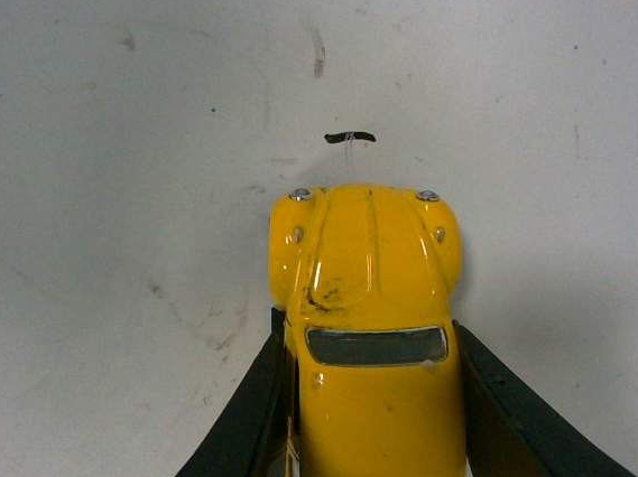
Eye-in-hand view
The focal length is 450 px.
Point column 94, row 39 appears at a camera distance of 4.7 inches.
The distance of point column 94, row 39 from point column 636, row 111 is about 6.6 inches.
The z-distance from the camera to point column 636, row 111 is 5.8 inches.
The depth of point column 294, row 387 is 3.4 inches.
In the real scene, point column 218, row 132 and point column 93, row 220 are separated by 1.6 inches, point to point.
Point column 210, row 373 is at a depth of 4.5 inches.
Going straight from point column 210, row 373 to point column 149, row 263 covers 1.3 inches.
